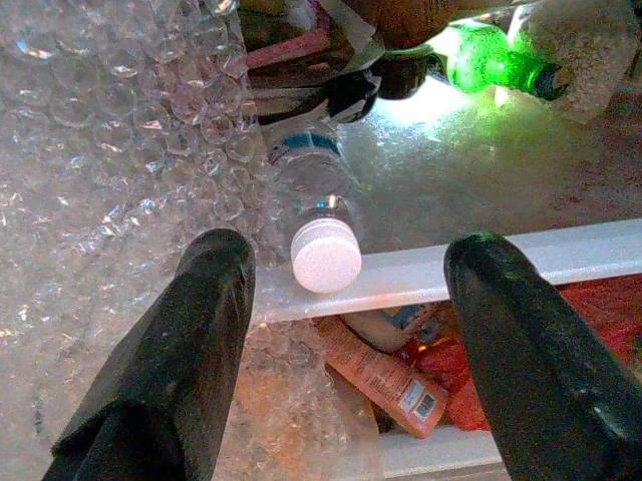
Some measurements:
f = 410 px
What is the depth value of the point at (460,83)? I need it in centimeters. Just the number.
44.0
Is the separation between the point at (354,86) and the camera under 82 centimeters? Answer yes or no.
yes
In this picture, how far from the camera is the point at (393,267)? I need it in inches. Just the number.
8.3
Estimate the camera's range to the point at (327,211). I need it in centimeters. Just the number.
18.1
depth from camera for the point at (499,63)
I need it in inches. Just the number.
16.2
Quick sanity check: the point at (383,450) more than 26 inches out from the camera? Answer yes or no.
no
